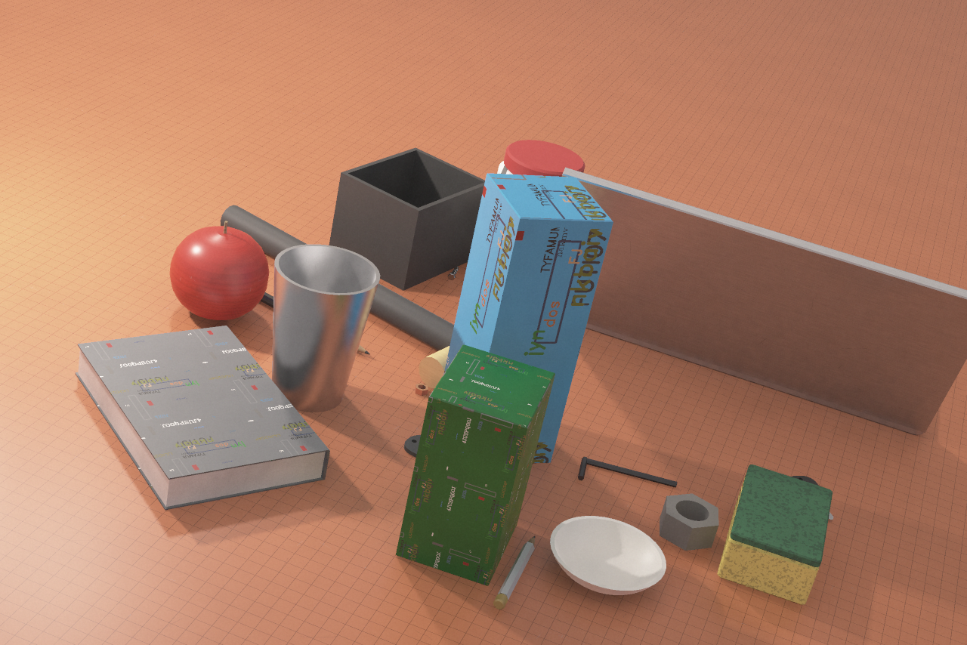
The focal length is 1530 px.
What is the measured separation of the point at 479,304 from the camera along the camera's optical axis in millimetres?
1105

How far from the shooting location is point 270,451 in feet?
3.46

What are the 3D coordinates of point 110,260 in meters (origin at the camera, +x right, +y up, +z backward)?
(-0.317, 0.053, -1.301)

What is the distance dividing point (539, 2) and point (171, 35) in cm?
62.4

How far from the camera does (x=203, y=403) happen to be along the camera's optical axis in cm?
109.0

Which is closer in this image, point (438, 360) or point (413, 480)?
point (413, 480)

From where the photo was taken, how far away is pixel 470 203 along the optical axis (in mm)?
1388

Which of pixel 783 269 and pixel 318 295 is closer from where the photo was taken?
pixel 318 295

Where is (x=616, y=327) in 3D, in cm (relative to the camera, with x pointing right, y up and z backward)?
(11.7, -0.4, -134.3)

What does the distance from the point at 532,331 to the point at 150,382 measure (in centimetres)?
27.7

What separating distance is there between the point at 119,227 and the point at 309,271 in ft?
0.90

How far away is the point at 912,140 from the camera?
2.00 metres

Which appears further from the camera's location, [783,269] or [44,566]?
[783,269]

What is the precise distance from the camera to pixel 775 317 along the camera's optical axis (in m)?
1.24

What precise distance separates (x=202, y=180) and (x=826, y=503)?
689mm

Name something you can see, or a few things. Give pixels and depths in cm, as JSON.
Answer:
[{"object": "nut", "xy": [421, 389], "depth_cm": 120.6}, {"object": "box", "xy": [474, 463], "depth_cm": 97.6}]

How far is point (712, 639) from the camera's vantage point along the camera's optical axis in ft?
3.32

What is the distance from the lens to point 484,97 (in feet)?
6.00
